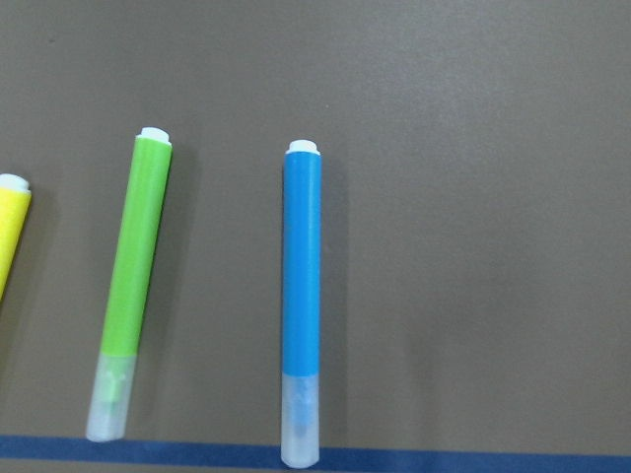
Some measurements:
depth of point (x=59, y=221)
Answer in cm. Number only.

20.9

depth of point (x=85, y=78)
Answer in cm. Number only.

21.4

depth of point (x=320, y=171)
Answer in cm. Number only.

20.4

